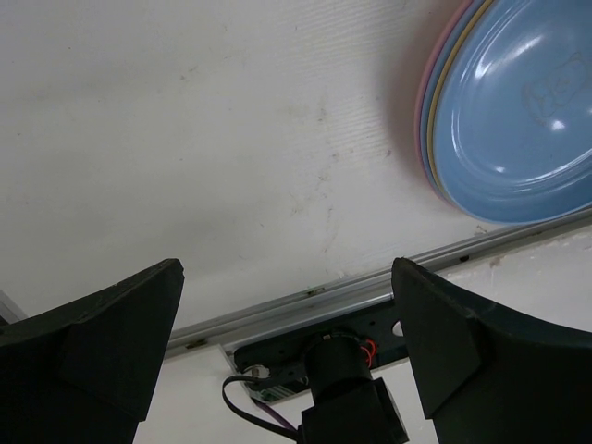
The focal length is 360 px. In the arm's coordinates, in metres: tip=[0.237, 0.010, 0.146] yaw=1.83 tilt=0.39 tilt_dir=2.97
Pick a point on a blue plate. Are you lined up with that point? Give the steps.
Blue plate: at (512, 131)
Where the gripper would land: (258, 155)
Error right in the picture ≈ 0.183 m
Error up in the picture ≈ 0.016 m
Picture right, in the arm's axes = (cos(yaw), sin(yaw)) = (cos(1.83), sin(1.83)) = (-0.256, 0.967)
Picture up, in the arm's axes = (-sin(yaw), cos(yaw)) = (-0.967, -0.256)
Move = error right · picture right + error up · picture up = 0.183 · (-0.256, 0.967) + 0.016 · (-0.967, -0.256) = (-0.062, 0.173) m
Target = tip + move = (0.237, 0.010) + (-0.062, 0.173) = (0.175, 0.183) m
Length of the move = √((-0.062)² + 0.173²) = 0.184 m
Lined up (within 0.02 m)? 0.184 ≥ 0.02, so no
